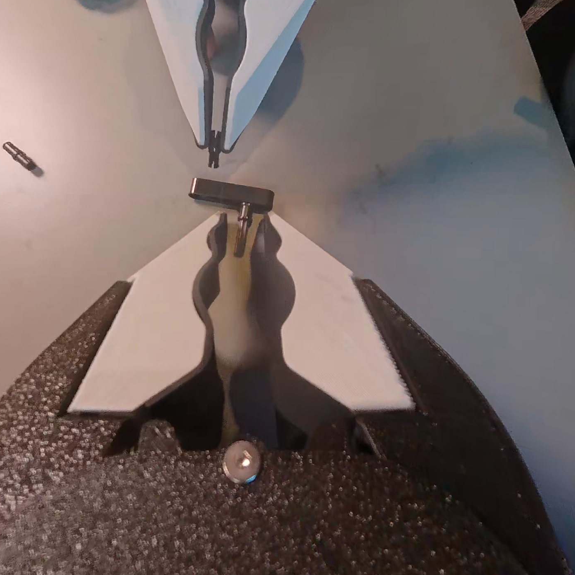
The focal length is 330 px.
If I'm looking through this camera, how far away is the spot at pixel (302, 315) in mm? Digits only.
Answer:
88
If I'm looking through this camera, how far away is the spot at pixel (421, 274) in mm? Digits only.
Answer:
164
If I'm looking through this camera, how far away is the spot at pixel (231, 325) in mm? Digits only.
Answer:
146
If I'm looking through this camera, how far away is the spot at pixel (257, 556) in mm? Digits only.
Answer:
47
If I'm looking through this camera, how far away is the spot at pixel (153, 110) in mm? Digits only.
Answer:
152
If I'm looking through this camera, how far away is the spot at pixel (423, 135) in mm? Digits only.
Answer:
174
